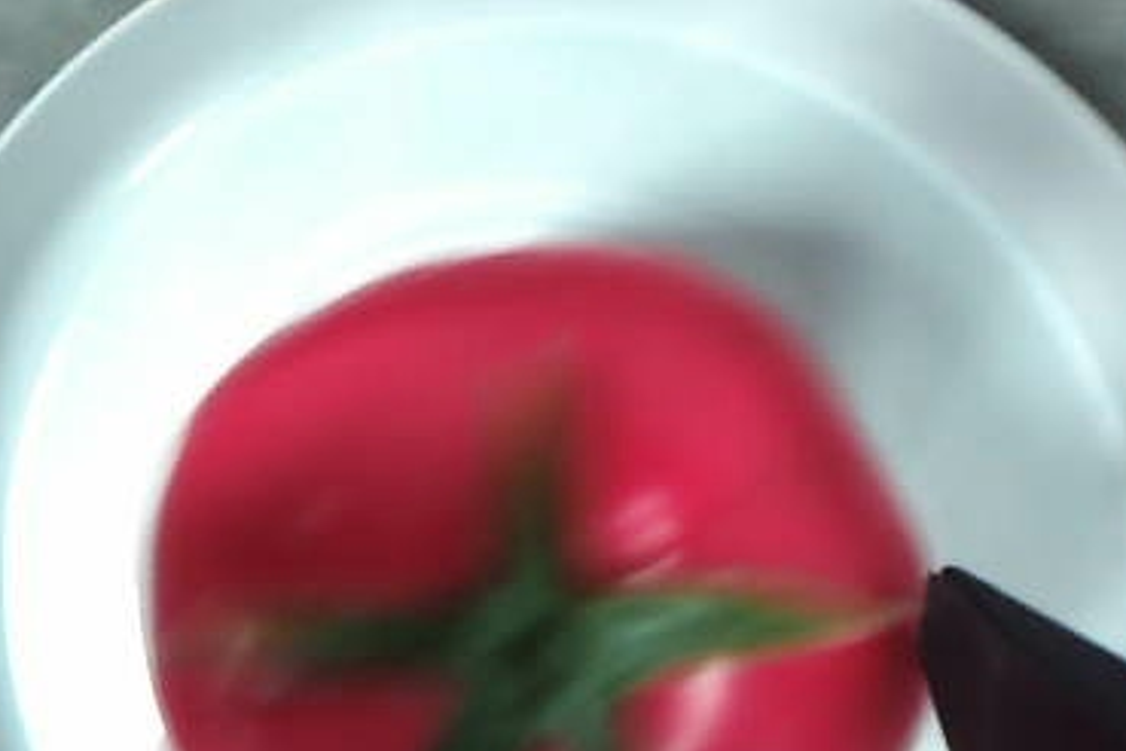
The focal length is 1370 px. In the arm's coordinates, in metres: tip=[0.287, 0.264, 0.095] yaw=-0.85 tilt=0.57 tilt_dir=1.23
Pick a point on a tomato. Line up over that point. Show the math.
Tomato: pixel (535, 609)
Going straight down, the gripper lands at: (435, 612)
Error right in the image ~ 0.010 m
Error up in the image ~ 0.001 m
Image right, in the arm's axes = (cos(yaw), sin(yaw)) = (cos(-0.85), sin(-0.85)) = (0.660, -0.751)
Image up, in the arm's axes = (-sin(yaw), cos(yaw)) = (0.751, 0.660)
Move = error right * image right + error up * image up = 0.010 * (0.660, -0.751) + 0.001 * (0.751, 0.660) = (0.007, -0.007) m
Goal = tip + move = (0.287, 0.264) + (0.007, -0.007) = (0.294, 0.257) m
Length of the move = sqrt(0.007**2 + (-0.007)**2) = 0.010 m
Lined up before moving (within 0.02 m)? 0.010 < 0.02, so yes
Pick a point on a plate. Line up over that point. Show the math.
Plate: pixel (178, 166)
Going straight down, the gripper lands at: (435, 612)
Error right in the image ~ -0.054 m
Error up in the image ~ 0.055 m
Image right, in the arm's axes = (cos(yaw), sin(yaw)) = (cos(-0.85), sin(-0.85)) = (0.660, -0.751)
Image up, in the arm's axes = (-sin(yaw), cos(yaw)) = (0.751, 0.660)
Move = error right * image right + error up * image up = -0.054 * (0.660, -0.751) + 0.055 * (0.751, 0.660) = (0.006, 0.077) m
Goal = tip + move = (0.287, 0.264) + (0.006, 0.077) = (0.293, 0.341) m
Length of the move = sqrt(0.006**2 + 0.077**2) = 0.077 m
Lined up before moving (within 0.02 m)? 0.077 >= 0.02, so no
